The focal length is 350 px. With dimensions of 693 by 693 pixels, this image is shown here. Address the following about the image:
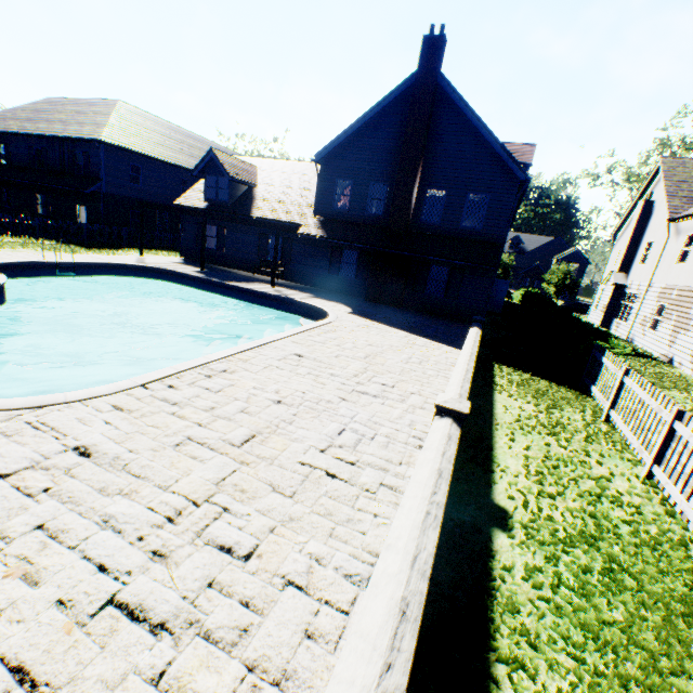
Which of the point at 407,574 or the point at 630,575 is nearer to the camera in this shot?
the point at 407,574

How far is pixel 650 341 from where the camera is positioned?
1806 centimetres

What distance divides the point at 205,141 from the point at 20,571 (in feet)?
148

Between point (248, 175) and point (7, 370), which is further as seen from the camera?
point (248, 175)

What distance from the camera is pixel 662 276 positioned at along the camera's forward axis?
1872 cm

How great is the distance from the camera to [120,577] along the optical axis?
2793 mm

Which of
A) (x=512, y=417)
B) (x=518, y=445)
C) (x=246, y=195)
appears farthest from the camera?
(x=246, y=195)

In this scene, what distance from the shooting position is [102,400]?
17.2 feet

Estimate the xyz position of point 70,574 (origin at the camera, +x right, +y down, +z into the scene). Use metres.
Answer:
(-2.19, 1.81, 2.75)

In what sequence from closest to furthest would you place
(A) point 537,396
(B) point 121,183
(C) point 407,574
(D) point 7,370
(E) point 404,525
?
(C) point 407,574, (E) point 404,525, (A) point 537,396, (D) point 7,370, (B) point 121,183

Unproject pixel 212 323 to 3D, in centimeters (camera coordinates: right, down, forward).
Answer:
(-690, -120, 1788)

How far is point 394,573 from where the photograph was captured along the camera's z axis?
2.28m

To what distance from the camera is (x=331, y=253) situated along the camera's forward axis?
1989 centimetres

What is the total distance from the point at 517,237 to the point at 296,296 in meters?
67.7

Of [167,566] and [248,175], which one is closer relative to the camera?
[167,566]

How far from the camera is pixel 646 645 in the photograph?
291cm

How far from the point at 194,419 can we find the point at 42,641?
2974 mm

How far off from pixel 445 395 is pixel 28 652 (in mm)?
4588

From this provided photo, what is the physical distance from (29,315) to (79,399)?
13.7 meters

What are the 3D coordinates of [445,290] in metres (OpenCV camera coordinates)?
(5.12, -2.88, 17.91)

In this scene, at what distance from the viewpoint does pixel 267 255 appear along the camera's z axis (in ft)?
70.8

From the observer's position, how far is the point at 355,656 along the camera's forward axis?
1810 millimetres

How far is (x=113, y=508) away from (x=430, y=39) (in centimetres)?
2034
